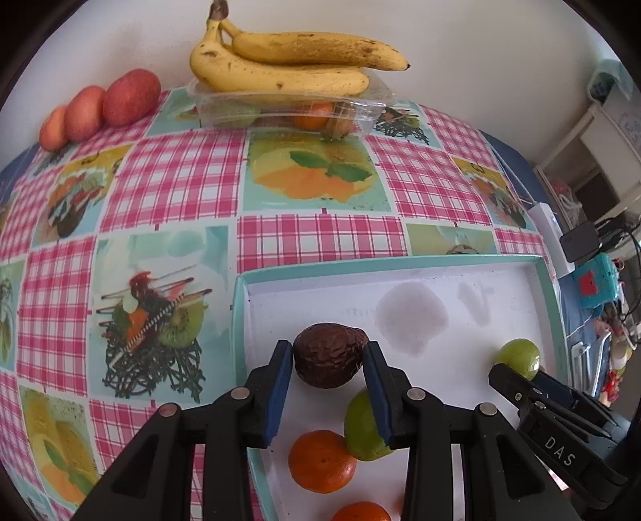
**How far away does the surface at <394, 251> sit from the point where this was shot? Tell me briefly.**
About 0.177m.

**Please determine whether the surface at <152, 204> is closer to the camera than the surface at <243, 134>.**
yes

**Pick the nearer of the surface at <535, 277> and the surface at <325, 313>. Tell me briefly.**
the surface at <325, 313>

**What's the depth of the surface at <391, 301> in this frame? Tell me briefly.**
Approximately 0.164m.

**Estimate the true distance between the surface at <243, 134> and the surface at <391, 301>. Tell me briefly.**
Around 0.202m, point to point.

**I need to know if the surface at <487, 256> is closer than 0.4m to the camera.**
yes

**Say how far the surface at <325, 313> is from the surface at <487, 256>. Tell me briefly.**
My estimate is 0.137m.

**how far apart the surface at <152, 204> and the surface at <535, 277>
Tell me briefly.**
Just about 0.376m.

